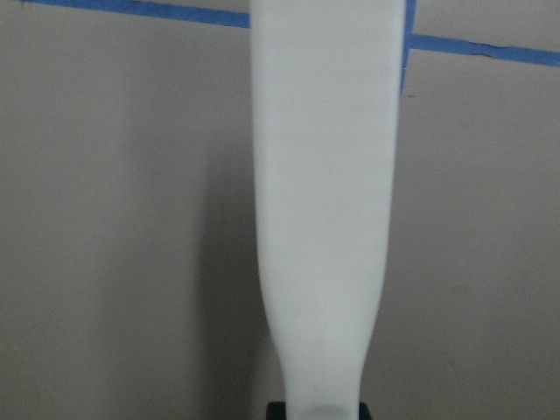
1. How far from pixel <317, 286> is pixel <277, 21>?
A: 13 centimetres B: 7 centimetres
B
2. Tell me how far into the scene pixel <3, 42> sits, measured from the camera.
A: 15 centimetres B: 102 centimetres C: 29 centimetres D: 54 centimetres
C
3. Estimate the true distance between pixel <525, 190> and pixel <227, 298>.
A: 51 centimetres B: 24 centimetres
B
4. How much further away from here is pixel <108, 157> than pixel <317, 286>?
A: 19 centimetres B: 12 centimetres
A
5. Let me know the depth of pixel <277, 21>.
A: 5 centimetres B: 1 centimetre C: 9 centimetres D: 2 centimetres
C
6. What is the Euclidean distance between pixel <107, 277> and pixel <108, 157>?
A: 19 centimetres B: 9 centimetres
B
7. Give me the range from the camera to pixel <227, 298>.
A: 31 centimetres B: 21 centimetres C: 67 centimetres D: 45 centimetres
A
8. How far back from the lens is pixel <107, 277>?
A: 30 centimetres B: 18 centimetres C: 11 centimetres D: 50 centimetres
A
